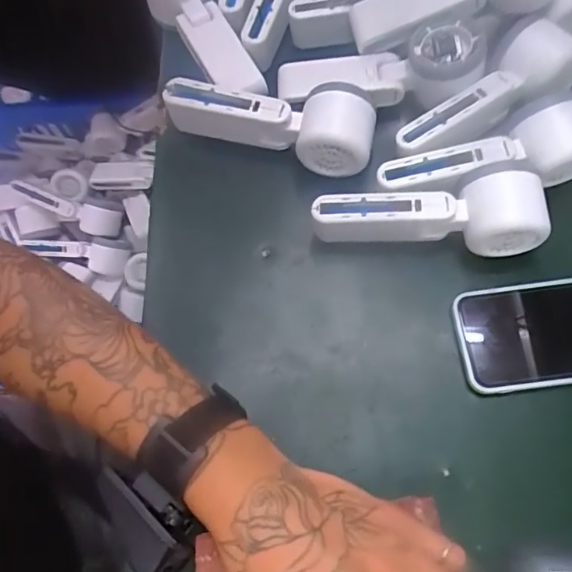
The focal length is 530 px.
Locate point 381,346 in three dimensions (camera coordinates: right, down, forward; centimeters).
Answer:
(6.9, 4.4, 38.3)

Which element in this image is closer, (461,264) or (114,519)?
(461,264)

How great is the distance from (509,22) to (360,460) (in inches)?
13.78

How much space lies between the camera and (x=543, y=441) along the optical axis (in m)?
0.359

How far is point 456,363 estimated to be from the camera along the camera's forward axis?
1.227 feet

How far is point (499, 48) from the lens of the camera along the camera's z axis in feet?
1.340

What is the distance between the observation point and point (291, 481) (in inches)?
11.55

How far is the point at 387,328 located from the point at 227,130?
0.197 m

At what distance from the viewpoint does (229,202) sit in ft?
1.386

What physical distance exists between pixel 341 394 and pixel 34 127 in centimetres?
70.7

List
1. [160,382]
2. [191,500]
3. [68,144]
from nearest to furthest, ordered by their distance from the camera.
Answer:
[191,500], [160,382], [68,144]

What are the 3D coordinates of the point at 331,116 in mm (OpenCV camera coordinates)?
(35, -131, 406)

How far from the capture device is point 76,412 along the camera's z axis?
12.45 inches

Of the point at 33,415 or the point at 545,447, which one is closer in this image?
the point at 545,447

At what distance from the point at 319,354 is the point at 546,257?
0.183 metres

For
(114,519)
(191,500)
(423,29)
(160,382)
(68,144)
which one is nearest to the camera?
(191,500)

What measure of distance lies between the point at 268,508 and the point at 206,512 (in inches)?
1.32

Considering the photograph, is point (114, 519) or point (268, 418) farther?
point (114, 519)

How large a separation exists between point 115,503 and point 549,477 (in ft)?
1.229

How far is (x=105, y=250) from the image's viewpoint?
76.2 centimetres

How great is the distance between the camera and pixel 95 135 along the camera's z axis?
0.815 m

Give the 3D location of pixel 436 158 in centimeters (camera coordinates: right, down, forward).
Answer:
(11.0, -9.4, 38.6)

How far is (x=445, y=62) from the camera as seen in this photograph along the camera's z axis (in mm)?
389
